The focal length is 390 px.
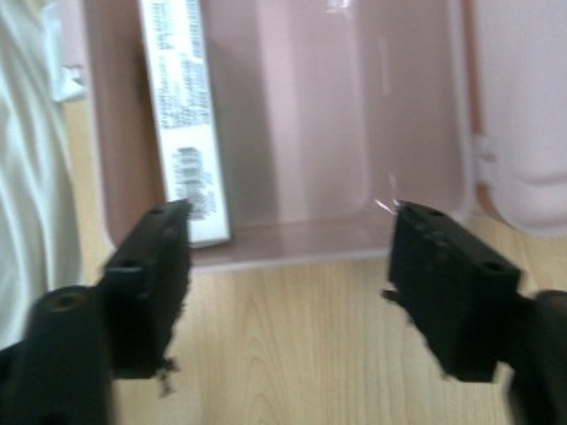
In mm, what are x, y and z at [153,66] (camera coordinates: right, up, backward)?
(-67, 75, -191)

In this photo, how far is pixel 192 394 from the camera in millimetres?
297

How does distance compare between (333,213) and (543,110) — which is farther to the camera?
(333,213)

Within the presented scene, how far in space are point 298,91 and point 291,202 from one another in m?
0.081

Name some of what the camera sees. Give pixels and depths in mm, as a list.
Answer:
- packet [183,114]: 193 mm
- box wall [277,245]: 269 mm
- lid [551,107]: 231 mm

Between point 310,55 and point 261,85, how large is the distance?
42 millimetres

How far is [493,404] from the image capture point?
311 millimetres

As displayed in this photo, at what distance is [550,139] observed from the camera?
0.756 feet

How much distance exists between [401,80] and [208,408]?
11.20 inches

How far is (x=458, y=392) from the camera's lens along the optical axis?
12.15 inches

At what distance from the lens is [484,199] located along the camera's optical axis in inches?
8.20

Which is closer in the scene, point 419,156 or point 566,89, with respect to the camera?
point 566,89

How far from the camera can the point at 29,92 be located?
26.8 centimetres

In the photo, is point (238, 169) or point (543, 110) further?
point (238, 169)

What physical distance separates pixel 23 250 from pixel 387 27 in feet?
1.008

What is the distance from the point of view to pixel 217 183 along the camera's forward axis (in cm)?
19.8

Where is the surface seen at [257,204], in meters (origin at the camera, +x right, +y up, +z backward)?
(-0.020, 0.006, -0.287)

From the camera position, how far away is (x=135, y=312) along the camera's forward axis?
0.070 metres
